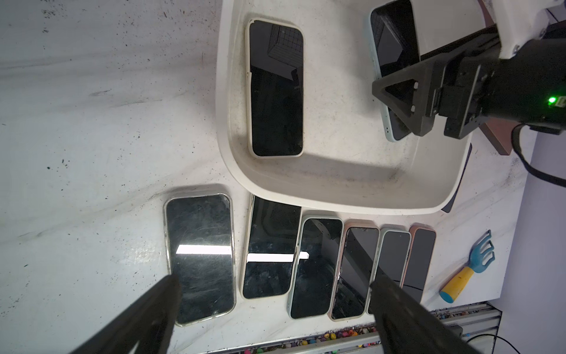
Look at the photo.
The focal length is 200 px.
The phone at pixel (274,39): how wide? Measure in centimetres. 7.4
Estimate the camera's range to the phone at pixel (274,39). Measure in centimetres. 24.3
